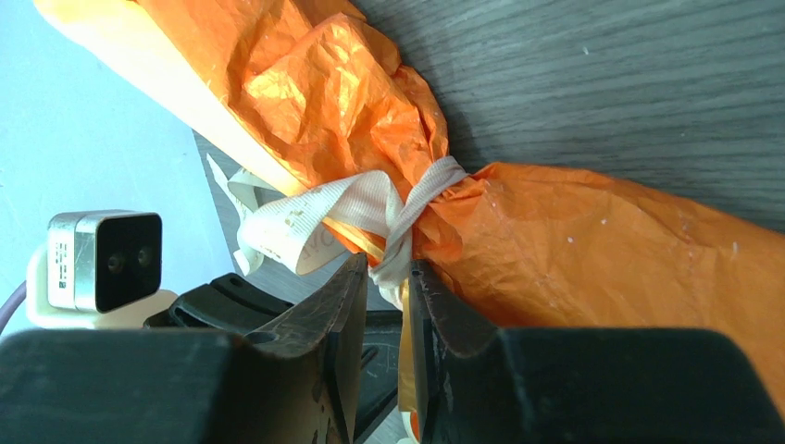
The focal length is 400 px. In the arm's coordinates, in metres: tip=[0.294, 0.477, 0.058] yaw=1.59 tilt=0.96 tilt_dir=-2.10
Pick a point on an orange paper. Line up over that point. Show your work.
Orange paper: at (563, 247)
Where the gripper would land: (386, 268)
Gap right in the image ≈ 0.057 m
Gap up in the image ≈ 0.027 m
Image right, in the arm's axes = (cos(yaw), sin(yaw)) = (cos(1.59), sin(1.59)) = (-0.019, 1.000)
Image up, in the arm's axes = (-sin(yaw), cos(yaw)) = (-1.000, -0.019)
Move = gap right × image right + gap up × image up = 0.057 × (-0.019, 1.000) + 0.027 × (-1.000, -0.019) = (-0.028, 0.056) m
New position = tip + move = (0.294, 0.477) + (-0.028, 0.056) = (0.266, 0.533) m
Distance to move = √((-0.028)² + 0.056²) = 0.063 m
Lined up before the move (within 0.02 m)? 0.063 ≥ 0.02, so no
